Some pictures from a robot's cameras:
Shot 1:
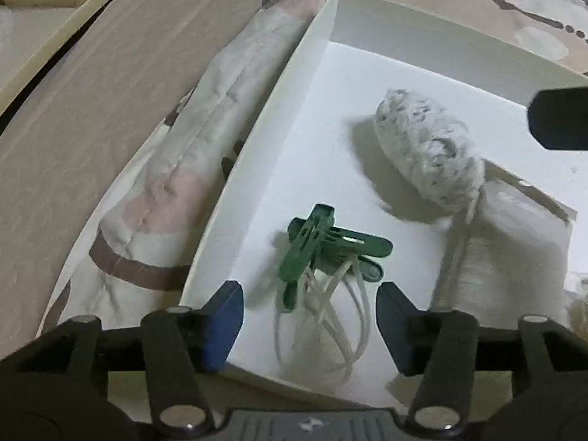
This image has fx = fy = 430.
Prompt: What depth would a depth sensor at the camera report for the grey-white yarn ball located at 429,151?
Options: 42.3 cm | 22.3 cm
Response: 22.3 cm

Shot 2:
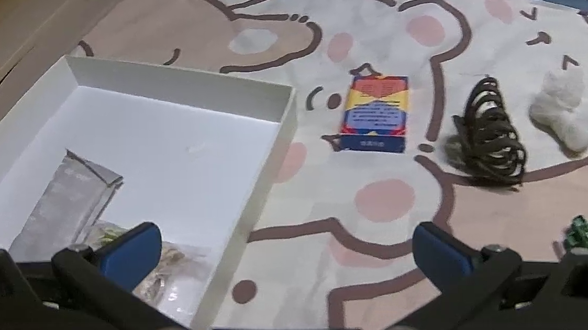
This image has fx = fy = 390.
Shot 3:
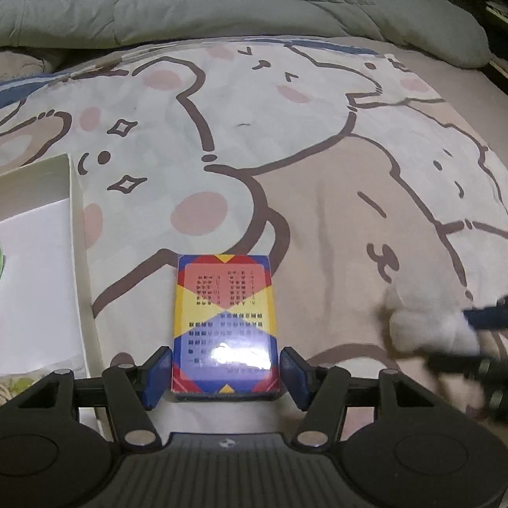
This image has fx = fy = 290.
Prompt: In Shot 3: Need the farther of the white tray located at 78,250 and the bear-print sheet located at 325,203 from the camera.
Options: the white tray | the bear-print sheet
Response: the bear-print sheet

